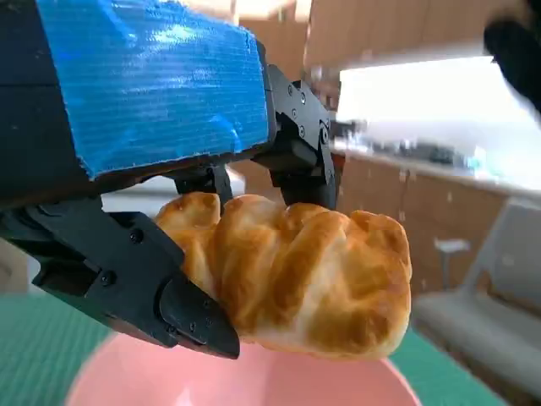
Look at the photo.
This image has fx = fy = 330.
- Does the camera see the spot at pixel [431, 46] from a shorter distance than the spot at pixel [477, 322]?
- No.
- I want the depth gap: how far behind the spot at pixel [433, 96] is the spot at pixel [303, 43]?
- 1.11 meters.
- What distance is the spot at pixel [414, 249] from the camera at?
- 1.93 meters.
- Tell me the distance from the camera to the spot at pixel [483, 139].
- 1.85 meters.
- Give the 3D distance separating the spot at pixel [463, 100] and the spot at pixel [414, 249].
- 0.95 meters.
